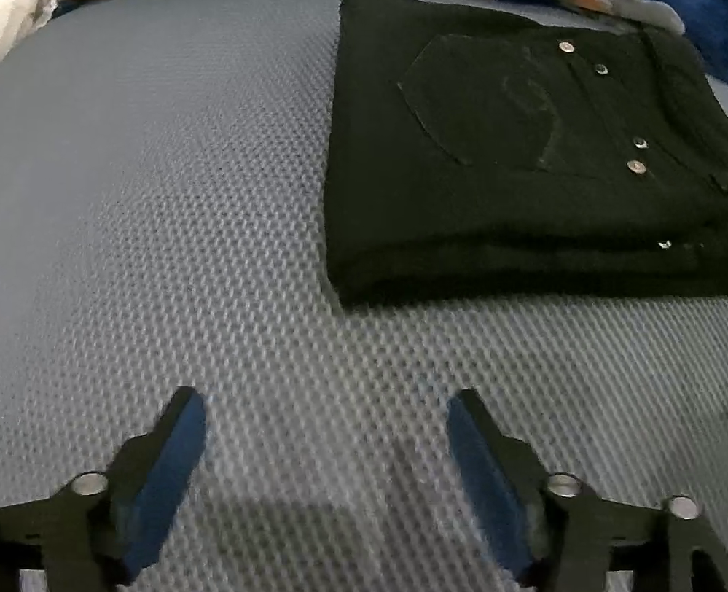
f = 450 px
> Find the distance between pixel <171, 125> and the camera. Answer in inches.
9.6
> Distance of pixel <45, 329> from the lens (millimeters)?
176
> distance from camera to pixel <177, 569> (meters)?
0.135
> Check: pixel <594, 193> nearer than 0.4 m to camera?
yes
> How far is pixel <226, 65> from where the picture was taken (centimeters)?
27.4
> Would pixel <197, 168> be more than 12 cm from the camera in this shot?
yes
